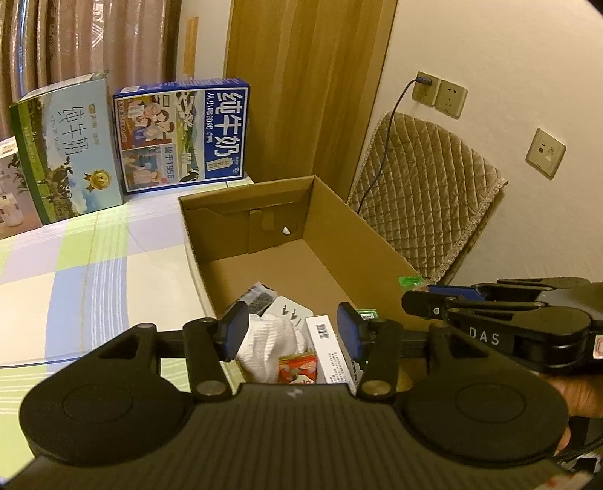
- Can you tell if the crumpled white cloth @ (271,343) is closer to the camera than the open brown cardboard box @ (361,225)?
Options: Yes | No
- Yes
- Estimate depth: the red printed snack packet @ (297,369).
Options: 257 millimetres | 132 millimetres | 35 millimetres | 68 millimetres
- 257 millimetres
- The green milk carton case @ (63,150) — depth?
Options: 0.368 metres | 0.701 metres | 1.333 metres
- 0.368 metres
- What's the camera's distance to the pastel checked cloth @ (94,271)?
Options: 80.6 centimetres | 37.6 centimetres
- 37.6 centimetres
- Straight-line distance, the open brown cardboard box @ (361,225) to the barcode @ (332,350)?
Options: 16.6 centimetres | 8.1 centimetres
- 16.6 centimetres
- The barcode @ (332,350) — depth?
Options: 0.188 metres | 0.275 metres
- 0.275 metres
